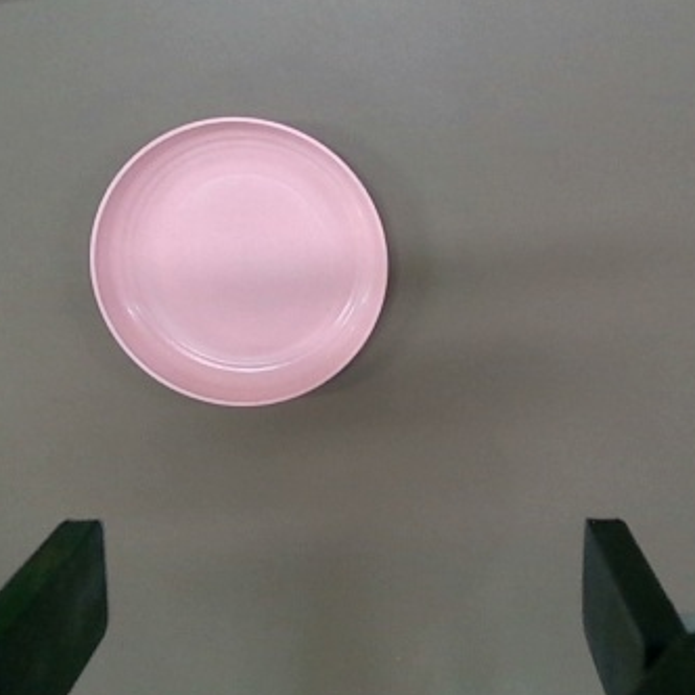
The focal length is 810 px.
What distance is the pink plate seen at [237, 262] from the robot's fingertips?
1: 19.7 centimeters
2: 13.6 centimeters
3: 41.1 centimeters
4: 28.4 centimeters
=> 3
